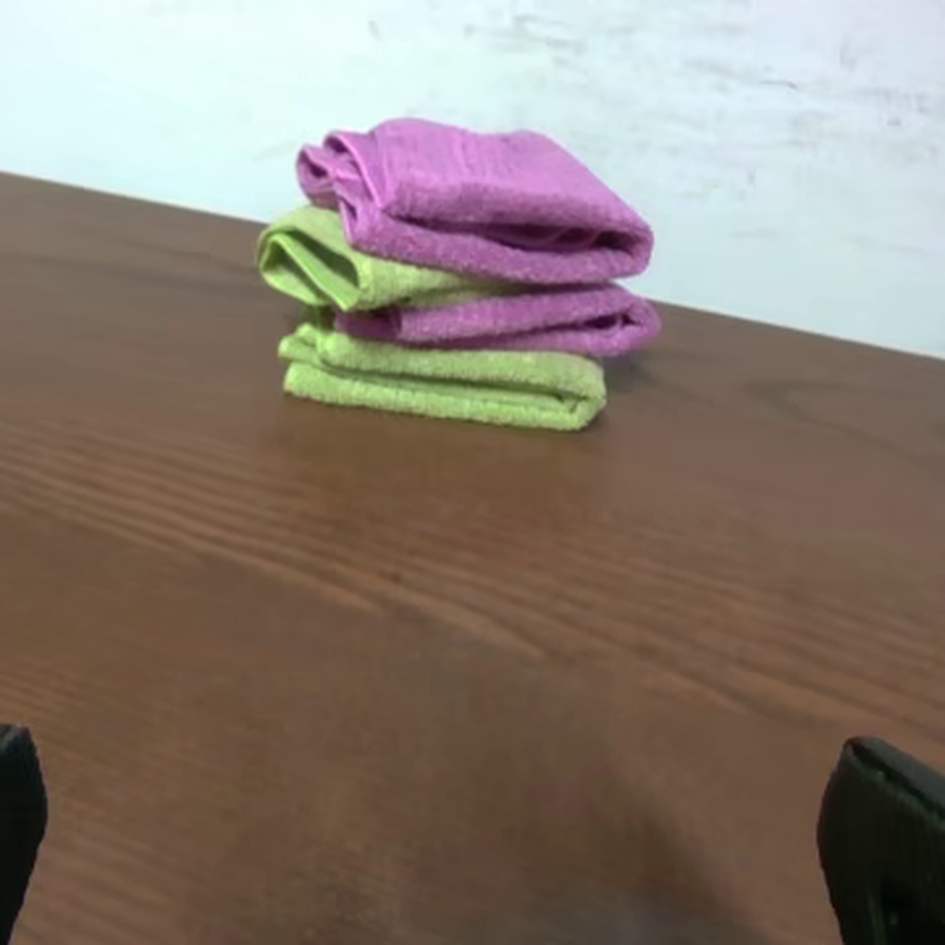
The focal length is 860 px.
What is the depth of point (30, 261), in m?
0.549
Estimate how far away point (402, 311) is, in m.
0.392
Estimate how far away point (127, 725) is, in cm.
27.2
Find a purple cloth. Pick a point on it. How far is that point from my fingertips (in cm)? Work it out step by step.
Where the fingertips would meet: at (419, 776), depth ≈ 9.5 cm
Purple cloth: at (463, 200), depth ≈ 36.7 cm
Forward = object depth - fingertip depth = 36.7 - 9.5 = 27.2 cm
Right of the fingertips ≈ 1.6 cm
Down from the fingertips ≈ -15.1 cm
Total distance = sqrt(forward^2 + right^2 + down^2) = sqrt(27.2^2 + 1.6^2 + (-15.1)^2) = 31.2 cm
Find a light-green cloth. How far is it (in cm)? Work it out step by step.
Pixel: (521, 389)
Edge pixels: (279, 350), (603, 404)
Size in the image = sqrt((603 - 279)^2 + (404 - 350)^2) = 328 px
True size ≈ 16.4 cm
Distance = focal length * true size / size in the image = 860 * 16.4 / 328 = 43.0 cm
